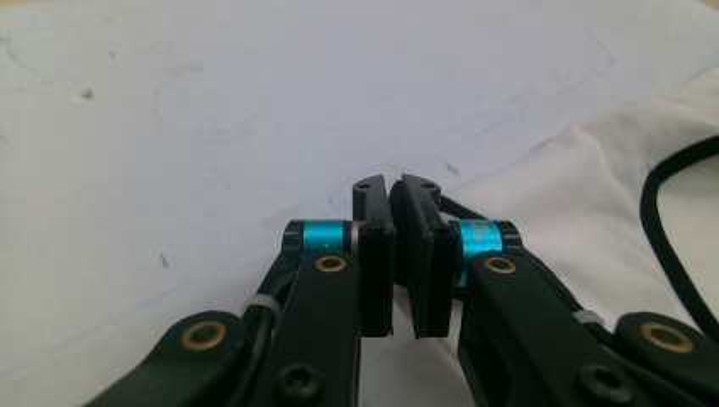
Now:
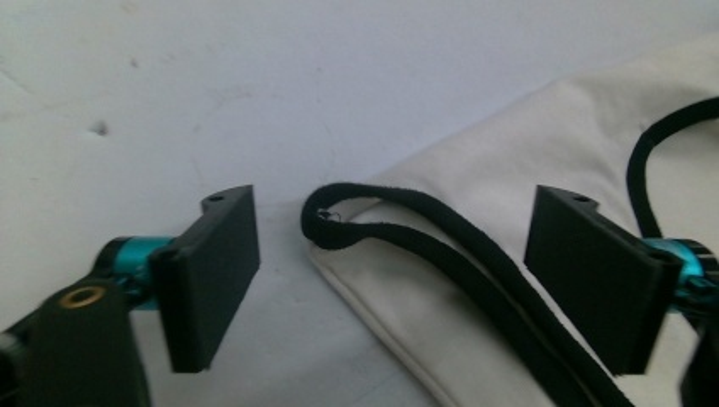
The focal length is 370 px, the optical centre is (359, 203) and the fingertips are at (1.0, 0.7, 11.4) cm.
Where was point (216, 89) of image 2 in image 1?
[172, 67]
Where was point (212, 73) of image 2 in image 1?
[170, 58]
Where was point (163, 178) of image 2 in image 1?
[133, 122]
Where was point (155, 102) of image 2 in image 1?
[127, 77]
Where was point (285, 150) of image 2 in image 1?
[224, 101]
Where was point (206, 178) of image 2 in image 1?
[164, 120]
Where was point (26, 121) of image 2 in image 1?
[34, 91]
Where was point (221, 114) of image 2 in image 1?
[176, 82]
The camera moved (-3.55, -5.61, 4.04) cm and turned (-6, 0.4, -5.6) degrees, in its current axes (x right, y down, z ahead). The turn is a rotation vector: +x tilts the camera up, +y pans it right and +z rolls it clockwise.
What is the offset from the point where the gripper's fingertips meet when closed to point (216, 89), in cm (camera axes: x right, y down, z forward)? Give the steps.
In image 1: (172, 67)
Lens distortion: small
With the camera's turn undone = (172, 67) rotated by (6, -0.4, 5.6) degrees = (176, 1)
Disparity in y = 1 - 89 = -88 px
Pixels from centre = 1 - 203 = -202 px
Depth = (focal length × move down - pixels from centre × move ahead) / disparity = (370 × (-5.61) - (-202) × 4.04) / (-88) = (-2075.7 - (-816.08)) / (-88) = -1259.62 / (-88) = 14.3 cm
Right of the camera = (x - centre x) × depth / focal length = (216 - 359) × 14.3 / 370 = -5.5 cm
Down from the camera = (y - centre y) × depth / focal length = (89 - 203) × 14.3 / 370 = -4.4 cm
From the fingertips = (right, down, depth) - fingertips = (-5.5, -4.4, 14.3) - (1.0, 0.7, 11.4) = (-6.5, -5.1, 2.9) cm
Is that point where the fingertips would close? no
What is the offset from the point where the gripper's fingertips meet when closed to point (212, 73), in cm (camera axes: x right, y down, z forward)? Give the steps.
In image 1: (170, 58)
Lens distortion: small
With the camera's turn undone = (170, 58) rotated by (6, -0.4, 5.6) degrees = (175, -9)
Disparity in y = -9 - 73 = -82 px
Pixels from centre = -9 - 203 = -212 px
Depth = (focal length × move down - pixels from centre × move ahead) / disparity = (370 × (-5.61) - (-212) × 4.04) / (-82) = (-2075.7 - (-856.48)) / (-82) = -1219.22 / (-82) = 14.9 cm
Right of the camera = (x - centre x) × depth / focal length = (212 - 359) × 14.9 / 370 = -5.9 cm
Down from the camera = (y - centre y) × depth / focal length = (73 - 203) × 14.9 / 370 = -5.2 cm
From the fingertips = (right, down, depth) - fingertips = (-5.9, -5.2, 14.9) - (1.0, 0.7, 11.4) = (-6.9, -5.9, 3.5) cm
Is that point where the fingertips would close? no
